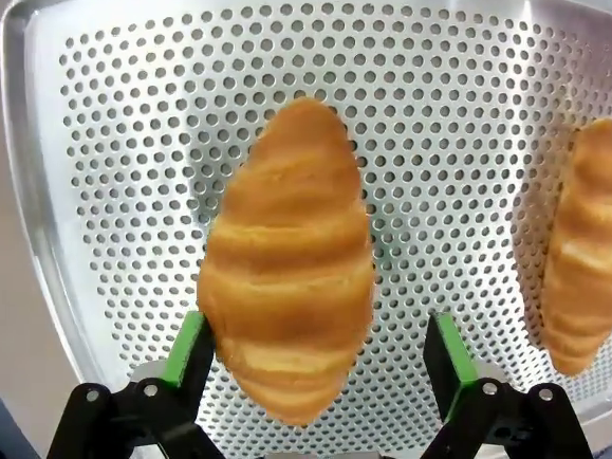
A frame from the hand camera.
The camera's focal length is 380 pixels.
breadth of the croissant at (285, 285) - 6.3 centimetres
